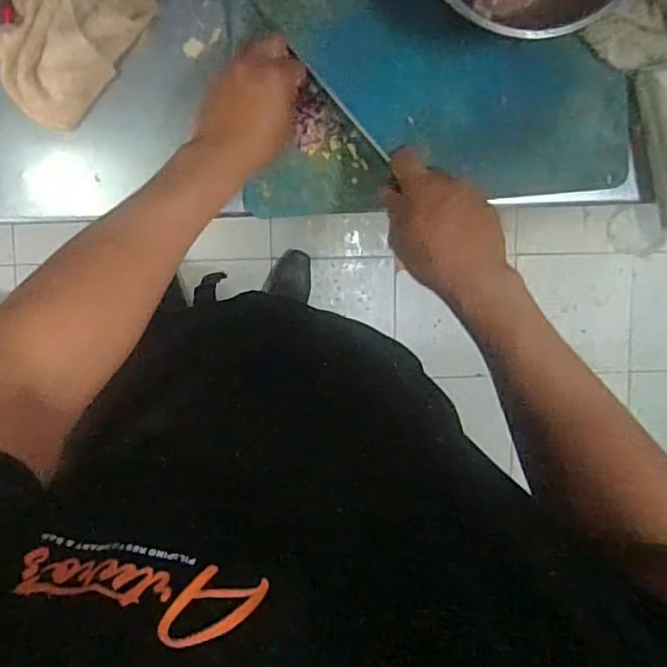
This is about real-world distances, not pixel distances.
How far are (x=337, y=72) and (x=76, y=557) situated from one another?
1.456 feet

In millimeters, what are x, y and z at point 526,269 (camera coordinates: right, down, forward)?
(436, -156, 1409)

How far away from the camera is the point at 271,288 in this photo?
1.292 m

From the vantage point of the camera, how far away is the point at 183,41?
0.487 meters

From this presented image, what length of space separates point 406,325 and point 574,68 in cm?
85.9

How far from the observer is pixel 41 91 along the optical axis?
443 mm

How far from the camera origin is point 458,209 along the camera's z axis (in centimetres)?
45.6

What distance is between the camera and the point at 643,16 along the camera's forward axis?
20.88 inches

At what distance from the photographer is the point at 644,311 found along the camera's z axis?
1.463m

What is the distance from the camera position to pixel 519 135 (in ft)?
1.825

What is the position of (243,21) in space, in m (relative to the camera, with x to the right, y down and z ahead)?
(-0.081, -0.280, 0.489)

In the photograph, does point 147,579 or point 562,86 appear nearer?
point 147,579

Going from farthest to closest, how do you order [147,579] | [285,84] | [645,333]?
1. [645,333]
2. [285,84]
3. [147,579]

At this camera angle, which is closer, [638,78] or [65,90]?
[65,90]

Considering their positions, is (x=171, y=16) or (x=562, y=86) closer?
(x=171, y=16)

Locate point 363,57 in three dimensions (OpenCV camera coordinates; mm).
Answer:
(26, -252, 514)

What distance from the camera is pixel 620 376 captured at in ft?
4.781

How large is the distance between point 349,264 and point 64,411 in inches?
41.89

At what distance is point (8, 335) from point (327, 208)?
0.320 m

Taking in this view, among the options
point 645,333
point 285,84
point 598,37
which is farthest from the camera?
point 645,333

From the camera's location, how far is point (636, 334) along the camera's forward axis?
1.470 metres

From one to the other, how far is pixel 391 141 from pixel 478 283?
0.551 ft

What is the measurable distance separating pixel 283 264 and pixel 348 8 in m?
0.809
